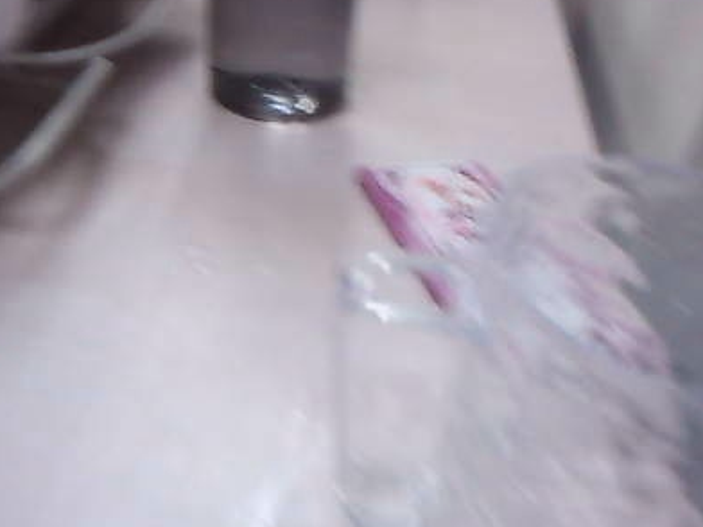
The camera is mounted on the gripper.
Q1. Need depth of the point at (510,325) from the camera.
A1. About 156 mm.

Q2. Is the point at (603,24) more remote from the camera than the point at (393,267)? (yes/no)
A2. Yes.

Q3. how far the point at (510,325) from the point at (571,389)
A3. About 17 mm.

Q4. Which of these two is further from the camera: the point at (289,337), the point at (571,389)?
A4. The point at (289,337).

